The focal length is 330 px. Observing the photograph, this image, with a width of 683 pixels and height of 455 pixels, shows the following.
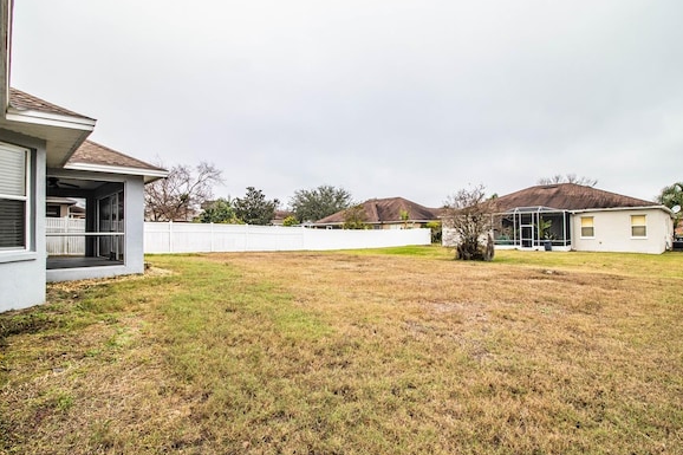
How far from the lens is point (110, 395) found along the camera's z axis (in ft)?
9.31

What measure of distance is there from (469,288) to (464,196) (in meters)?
8.00

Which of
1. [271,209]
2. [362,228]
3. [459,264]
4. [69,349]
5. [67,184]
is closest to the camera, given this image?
[69,349]

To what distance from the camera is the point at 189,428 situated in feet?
7.86

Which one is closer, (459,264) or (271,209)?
(459,264)

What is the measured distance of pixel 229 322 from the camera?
482 centimetres

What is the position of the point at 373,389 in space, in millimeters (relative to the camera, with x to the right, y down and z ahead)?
(292, 1455, 2958)

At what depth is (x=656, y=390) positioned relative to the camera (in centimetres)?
303

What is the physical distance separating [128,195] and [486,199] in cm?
1365

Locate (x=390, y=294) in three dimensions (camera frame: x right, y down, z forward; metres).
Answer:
(1.06, 1.46, 7.14)

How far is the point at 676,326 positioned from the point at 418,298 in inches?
153

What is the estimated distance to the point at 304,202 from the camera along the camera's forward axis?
49.9 metres

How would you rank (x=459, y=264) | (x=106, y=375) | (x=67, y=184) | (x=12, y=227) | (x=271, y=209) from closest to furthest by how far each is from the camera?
(x=106, y=375), (x=12, y=227), (x=67, y=184), (x=459, y=264), (x=271, y=209)

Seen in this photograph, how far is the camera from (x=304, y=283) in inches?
328

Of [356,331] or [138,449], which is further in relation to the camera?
[356,331]

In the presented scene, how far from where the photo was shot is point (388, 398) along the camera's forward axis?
2.81 m

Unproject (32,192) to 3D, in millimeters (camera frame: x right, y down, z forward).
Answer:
(-5136, -588, 5474)

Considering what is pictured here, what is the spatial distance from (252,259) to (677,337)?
1308cm

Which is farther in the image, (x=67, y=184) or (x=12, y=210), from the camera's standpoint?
(x=67, y=184)

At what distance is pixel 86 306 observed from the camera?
216 inches

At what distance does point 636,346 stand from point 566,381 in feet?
5.79

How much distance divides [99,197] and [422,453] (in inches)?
513

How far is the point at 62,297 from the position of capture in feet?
20.0
